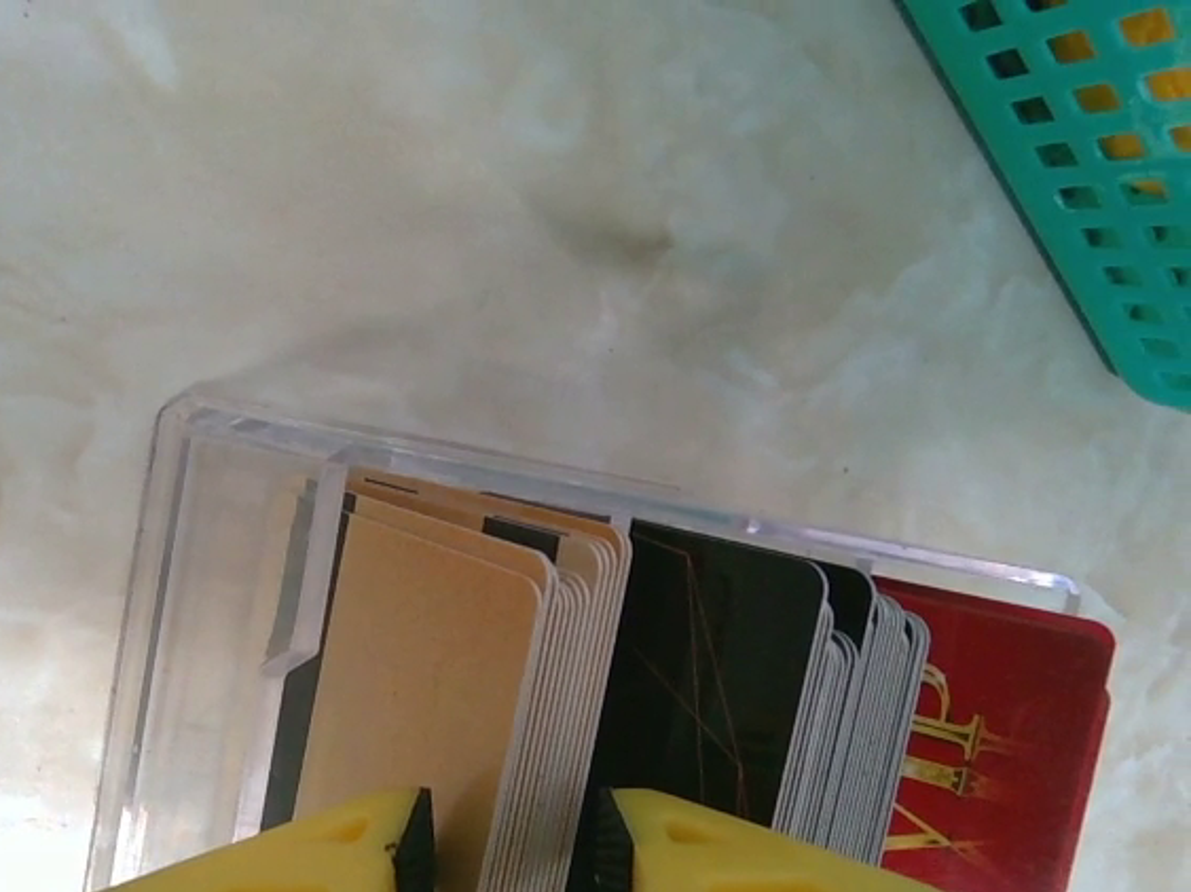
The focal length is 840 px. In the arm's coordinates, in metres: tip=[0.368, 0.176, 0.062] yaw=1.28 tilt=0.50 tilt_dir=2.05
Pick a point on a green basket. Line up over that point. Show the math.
Green basket: pixel (1086, 191)
Where the gripper would land: (519, 830)
Offset right in the image ≈ 0.138 m
Offset up in the image ≈ 0.091 m
Image right, in the arm's axes = (cos(yaw), sin(yaw)) = (cos(1.28), sin(1.28)) = (0.287, 0.958)
Image up, in the arm's axes = (-sin(yaw), cos(yaw)) = (-0.958, 0.287)
Move = offset right × image right + offset up × image up = 0.138 × (0.287, 0.958) + 0.091 × (-0.958, 0.287) = (-0.048, 0.158) m
Target = tip + move = (0.368, 0.176) + (-0.048, 0.158) = (0.320, 0.334) m
Length of the move = √((-0.048)² + 0.158²) = 0.165 m
Lined up already (within 0.02 m)? 0.165 ≥ 0.02, so no
